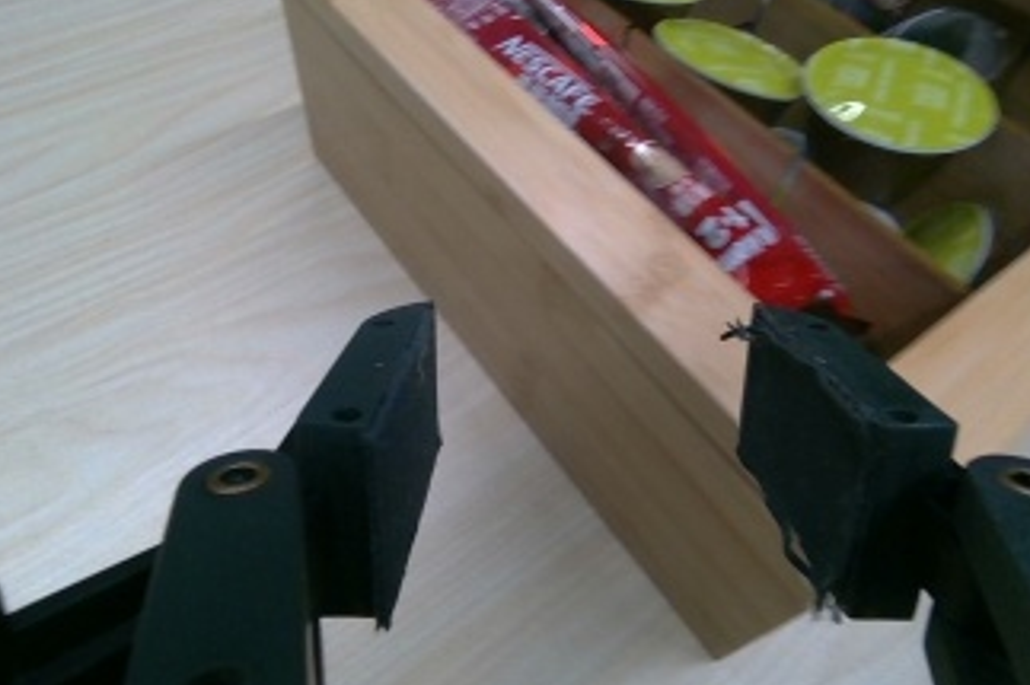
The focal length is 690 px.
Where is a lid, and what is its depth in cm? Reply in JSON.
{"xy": [891, 90], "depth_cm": 19.7}
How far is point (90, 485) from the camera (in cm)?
19.4
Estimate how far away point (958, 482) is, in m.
0.070
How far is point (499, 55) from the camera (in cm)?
19.4
